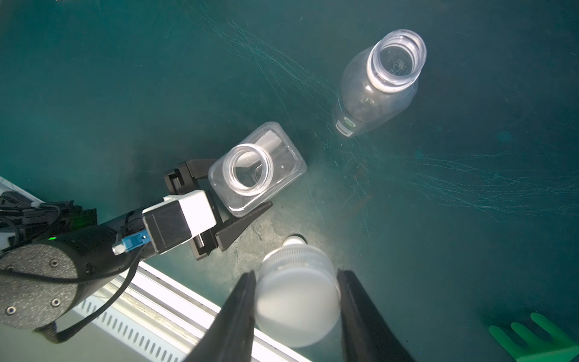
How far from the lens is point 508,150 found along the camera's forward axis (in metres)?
0.293

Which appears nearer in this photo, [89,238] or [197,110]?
[89,238]

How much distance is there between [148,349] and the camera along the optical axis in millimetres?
331

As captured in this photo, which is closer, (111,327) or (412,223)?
(412,223)

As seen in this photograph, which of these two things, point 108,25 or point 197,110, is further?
point 108,25

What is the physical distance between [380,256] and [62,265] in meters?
0.354

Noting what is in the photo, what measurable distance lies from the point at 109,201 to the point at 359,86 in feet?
1.402

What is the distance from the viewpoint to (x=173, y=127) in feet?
1.133

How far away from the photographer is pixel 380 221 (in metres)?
0.308

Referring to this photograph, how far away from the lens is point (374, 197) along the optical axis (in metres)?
0.309

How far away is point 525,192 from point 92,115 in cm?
70.4

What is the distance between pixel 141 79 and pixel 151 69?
0.023 metres

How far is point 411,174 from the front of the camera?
0.305m

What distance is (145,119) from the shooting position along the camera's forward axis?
0.351 meters

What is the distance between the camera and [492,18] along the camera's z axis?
0.300m

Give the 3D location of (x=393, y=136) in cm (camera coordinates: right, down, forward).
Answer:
(15.9, -4.7, 30.9)

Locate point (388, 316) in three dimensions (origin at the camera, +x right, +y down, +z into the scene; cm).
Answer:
(14.7, 20.5, 30.2)
